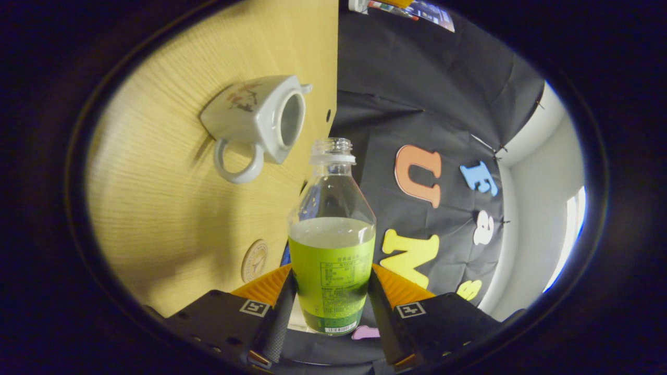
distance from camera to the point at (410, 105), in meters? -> ~0.827 m
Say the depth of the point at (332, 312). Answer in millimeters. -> ~91 mm
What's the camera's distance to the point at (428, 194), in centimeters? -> ~75.8 cm
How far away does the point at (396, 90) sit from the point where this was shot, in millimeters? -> ~738 mm
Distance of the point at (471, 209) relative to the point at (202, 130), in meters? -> ~1.197 m
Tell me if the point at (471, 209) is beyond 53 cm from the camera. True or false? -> true
